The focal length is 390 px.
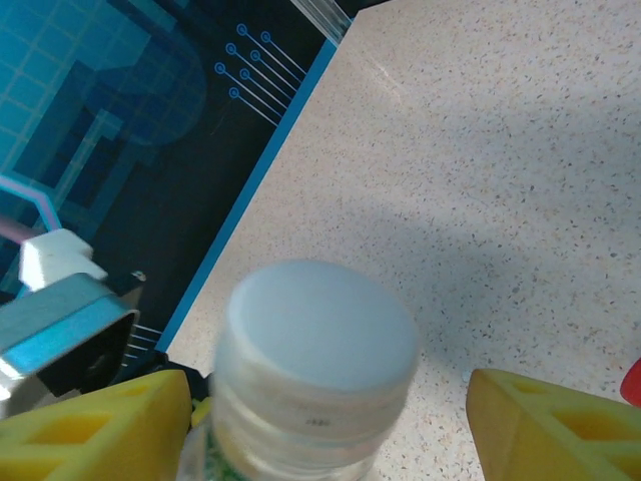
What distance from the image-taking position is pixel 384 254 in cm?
38.6

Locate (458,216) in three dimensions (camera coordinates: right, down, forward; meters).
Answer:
(0.119, -0.024, 0.342)

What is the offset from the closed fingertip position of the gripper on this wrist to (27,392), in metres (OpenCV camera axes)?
(-0.080, 0.005, 0.011)

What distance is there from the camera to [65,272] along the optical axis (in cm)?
13.1

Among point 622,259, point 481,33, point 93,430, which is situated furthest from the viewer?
point 481,33

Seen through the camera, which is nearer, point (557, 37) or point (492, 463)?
point (492, 463)

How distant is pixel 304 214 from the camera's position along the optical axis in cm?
51.3

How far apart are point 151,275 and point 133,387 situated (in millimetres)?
629

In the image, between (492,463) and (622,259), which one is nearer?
(492,463)

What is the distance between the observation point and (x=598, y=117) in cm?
29.0

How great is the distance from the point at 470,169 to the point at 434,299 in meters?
0.123

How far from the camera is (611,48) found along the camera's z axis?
1.002 ft

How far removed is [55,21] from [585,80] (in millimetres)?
612

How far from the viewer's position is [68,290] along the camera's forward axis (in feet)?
0.387

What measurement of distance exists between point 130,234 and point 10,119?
214 mm

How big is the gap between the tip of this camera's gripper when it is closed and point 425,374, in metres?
0.234

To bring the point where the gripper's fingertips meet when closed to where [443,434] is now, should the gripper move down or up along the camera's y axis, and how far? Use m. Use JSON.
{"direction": "down", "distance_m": 0.099}

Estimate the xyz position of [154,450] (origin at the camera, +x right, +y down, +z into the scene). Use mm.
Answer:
(-32, 40, 75)

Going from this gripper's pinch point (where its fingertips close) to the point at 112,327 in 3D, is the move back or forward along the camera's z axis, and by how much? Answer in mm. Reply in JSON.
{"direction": "forward", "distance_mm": 27}

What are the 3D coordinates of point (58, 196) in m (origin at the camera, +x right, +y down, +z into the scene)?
(-0.378, -0.068, 0.557)

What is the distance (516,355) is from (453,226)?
0.121 m

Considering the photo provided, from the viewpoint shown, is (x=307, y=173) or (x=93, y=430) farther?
(x=307, y=173)

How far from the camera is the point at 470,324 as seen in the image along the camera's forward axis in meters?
0.294

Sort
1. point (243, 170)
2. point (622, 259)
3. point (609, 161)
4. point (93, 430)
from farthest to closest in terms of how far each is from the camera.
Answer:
1. point (243, 170)
2. point (609, 161)
3. point (622, 259)
4. point (93, 430)

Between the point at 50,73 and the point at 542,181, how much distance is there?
0.601 meters

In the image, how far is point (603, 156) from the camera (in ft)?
0.903

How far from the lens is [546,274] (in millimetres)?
270
